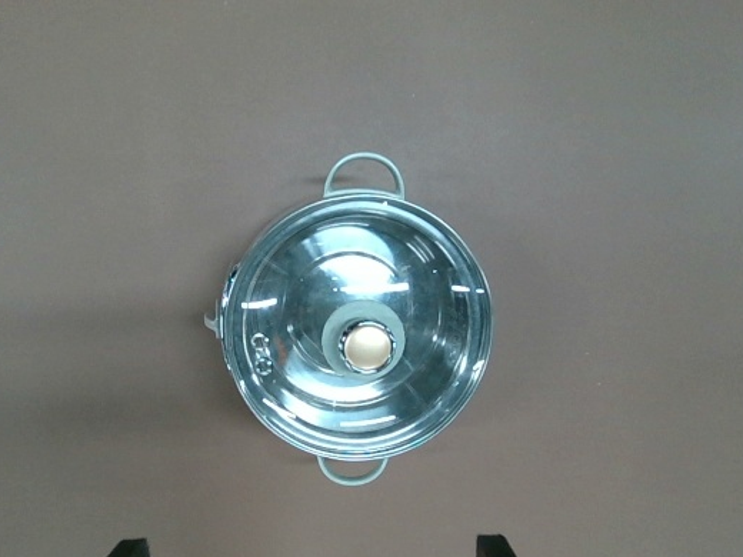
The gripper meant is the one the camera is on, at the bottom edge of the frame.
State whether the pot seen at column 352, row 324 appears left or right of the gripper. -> right
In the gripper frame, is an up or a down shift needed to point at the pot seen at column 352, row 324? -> up
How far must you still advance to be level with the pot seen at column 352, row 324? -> around 292 millimeters
